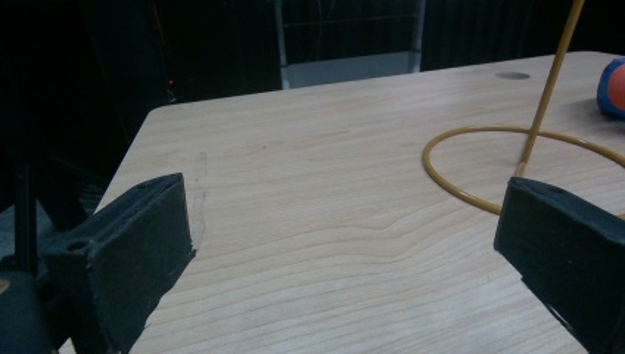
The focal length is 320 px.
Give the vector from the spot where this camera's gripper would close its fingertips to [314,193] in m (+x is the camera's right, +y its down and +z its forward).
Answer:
(-0.008, 0.006, 0.141)

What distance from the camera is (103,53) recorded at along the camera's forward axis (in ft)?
3.803

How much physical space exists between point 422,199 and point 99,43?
1.329 meters

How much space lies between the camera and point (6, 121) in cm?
100.1

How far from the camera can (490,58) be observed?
7.982 ft

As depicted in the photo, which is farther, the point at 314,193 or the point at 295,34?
the point at 295,34

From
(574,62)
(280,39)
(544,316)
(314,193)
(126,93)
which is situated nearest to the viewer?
(544,316)

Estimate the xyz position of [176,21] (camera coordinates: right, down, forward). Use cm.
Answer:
(-74.3, -84.9, 173.0)

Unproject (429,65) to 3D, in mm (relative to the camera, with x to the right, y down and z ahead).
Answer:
(865, -825, 2355)

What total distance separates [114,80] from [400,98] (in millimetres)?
1206

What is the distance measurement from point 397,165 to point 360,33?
1861mm

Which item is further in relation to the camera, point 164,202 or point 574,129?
point 574,129

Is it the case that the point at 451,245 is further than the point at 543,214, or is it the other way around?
the point at 451,245

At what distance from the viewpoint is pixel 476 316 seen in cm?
15.3

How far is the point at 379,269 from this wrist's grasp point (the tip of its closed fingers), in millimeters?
88

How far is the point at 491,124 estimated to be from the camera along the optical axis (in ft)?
1.142

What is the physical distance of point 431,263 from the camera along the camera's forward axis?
7.24 inches

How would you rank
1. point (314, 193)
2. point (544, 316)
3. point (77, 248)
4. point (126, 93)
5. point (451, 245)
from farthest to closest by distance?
point (126, 93)
point (314, 193)
point (451, 245)
point (544, 316)
point (77, 248)

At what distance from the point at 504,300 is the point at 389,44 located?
208.3 cm

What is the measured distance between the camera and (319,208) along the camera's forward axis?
23.7 cm

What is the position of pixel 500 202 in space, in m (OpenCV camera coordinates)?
(0.134, 0.018, 0.227)

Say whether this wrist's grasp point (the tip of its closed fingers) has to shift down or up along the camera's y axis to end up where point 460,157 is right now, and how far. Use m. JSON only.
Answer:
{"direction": "up", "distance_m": 0.026}

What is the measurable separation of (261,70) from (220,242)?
1.667m

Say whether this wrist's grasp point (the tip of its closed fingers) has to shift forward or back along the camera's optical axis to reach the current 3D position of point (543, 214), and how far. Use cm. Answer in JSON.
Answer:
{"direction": "back", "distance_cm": 3.7}

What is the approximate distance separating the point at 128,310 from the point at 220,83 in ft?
5.938

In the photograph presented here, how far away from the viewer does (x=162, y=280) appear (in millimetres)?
75

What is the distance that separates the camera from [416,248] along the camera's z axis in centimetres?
19.5
